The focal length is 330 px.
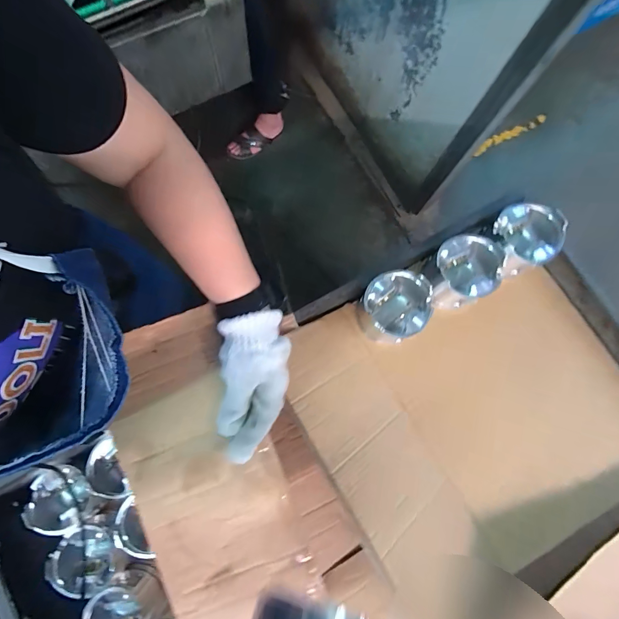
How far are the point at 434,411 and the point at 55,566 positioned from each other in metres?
0.699

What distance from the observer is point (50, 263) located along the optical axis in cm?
18.5

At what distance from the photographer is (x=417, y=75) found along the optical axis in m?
1.000

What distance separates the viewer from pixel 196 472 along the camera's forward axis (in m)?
0.348

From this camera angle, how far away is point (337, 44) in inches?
48.90

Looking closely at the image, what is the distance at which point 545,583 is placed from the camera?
0.516 meters

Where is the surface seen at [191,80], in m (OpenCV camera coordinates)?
(-0.313, -0.605, 0.865)

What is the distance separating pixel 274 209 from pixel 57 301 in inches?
44.91

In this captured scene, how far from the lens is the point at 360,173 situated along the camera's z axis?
1316mm

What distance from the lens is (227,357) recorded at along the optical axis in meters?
0.330

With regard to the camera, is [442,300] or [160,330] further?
[442,300]

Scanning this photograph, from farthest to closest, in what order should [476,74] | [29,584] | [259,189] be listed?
[259,189], [476,74], [29,584]

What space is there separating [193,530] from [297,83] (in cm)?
172.2

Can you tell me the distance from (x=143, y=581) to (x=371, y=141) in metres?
1.503

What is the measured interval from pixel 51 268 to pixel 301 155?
1303mm

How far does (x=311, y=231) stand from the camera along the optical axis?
1.314m

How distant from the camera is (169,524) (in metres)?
0.343

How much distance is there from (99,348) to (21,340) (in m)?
0.050

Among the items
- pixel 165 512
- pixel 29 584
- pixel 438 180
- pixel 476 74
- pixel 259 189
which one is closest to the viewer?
pixel 165 512

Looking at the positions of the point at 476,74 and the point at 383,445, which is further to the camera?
the point at 476,74

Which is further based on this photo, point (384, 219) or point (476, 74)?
point (384, 219)

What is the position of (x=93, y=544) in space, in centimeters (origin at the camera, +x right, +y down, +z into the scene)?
(-39.5, 42.9, 56.5)

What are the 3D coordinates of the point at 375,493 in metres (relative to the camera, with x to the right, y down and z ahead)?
(0.102, 0.287, 0.504)
